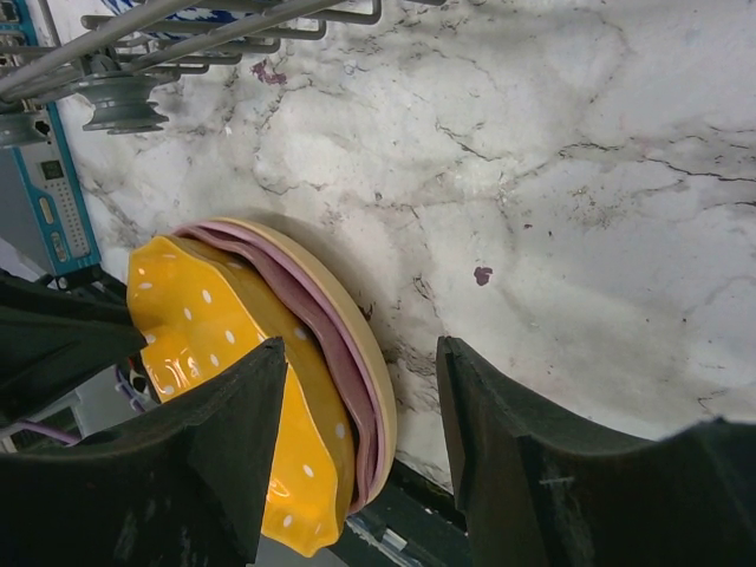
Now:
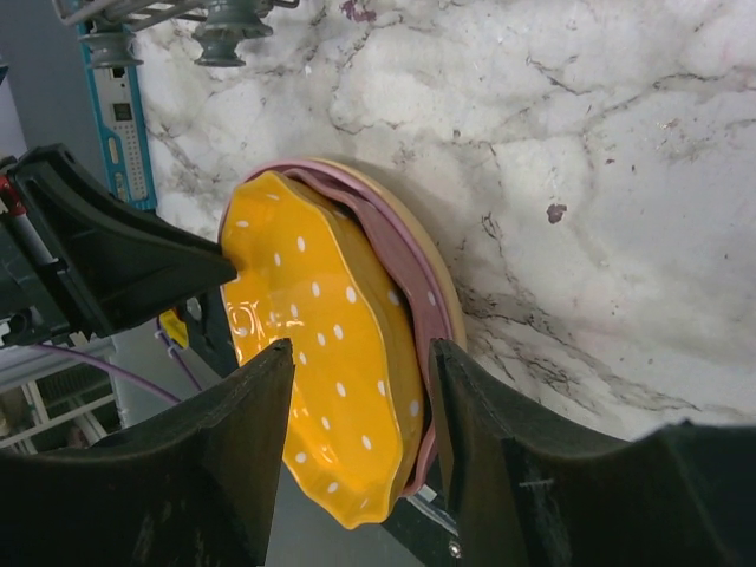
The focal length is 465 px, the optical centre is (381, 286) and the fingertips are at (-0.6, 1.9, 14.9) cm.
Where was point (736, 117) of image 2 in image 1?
[640, 186]
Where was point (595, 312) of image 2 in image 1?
[532, 371]
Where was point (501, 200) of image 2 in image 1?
[429, 261]
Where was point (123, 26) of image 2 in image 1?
[25, 103]
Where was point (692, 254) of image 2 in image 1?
[616, 317]
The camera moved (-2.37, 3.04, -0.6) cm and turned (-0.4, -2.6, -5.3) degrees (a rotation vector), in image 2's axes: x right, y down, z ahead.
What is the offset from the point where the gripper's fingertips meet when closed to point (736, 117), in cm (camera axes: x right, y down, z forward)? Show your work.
Same point in image 1: (640, 186)
Lens distortion: small
Corrected for the turn = (640, 186) rotated by (0.4, 2.6, 5.3) degrees = (677, 206)
Disparity in y = 206 - 117 = 89 px
Pixels from centre = 206 - 286 = -80 px
Depth = (focal length * move down - pixels from centre * move ahead) / disparity = (465 * 3.04 - (-80) * (-0.6)) / 89 = (1413.6 - 48) / 89 = 1365.6 / 89 = 15.3 cm
Right of the camera: about 11.9 cm
Down from the camera: about -5.7 cm
Offset = (right, down, depth) - fingertips = (11.9, -5.7, 15.3) - (-0.6, 1.9, 14.9) = (12.5, -7.6, 0.4) cm
Would closing now pinch that exact spot? no
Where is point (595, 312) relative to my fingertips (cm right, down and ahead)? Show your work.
Same point in image 1: (532, 371)
Lens distortion: small
Corrected for the turn = (532, 371) rotated by (0.4, 2.6, 5.3) degrees = (547, 384)
Disparity in y = 384 - 312 = 72 px
Pixels from centre = 384 - 286 = 98 px
Depth = (focal length * move down - pixels from centre * move ahead) / disparity = (465 * 3.04 - 98 * (-0.6)) / 72 = (1413.6 - (-58.8)) / 72 = 1472.4 / 72 = 20.5 cm
Right of the camera = (x - centre x) * depth / focal length = (595 - 381) * 20.5 / 465 = 9.4 cm
Down from the camera = (y - centre y) * depth / focal length = (312 - 286) * 20.5 / 465 = 1.1 cm
Offset = (right, down, depth) - fingertips = (9.4, 1.1, 20.5) - (-0.6, 1.9, 14.9) = (10.0, -0.8, 5.6) cm
Would closing now pinch that exact spot? no
